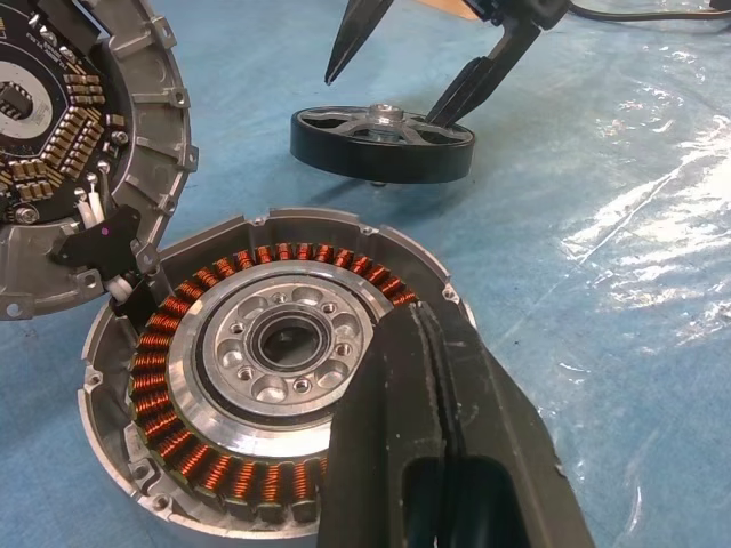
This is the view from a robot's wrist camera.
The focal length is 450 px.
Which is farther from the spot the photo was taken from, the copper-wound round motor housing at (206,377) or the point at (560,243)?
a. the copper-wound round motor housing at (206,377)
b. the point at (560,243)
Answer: b
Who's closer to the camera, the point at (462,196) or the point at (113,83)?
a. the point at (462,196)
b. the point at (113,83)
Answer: b
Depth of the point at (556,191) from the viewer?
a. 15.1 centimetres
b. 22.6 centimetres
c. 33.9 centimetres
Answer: b
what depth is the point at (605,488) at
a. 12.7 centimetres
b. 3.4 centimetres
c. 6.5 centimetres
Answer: a
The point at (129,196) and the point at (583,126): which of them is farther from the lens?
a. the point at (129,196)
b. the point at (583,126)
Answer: b
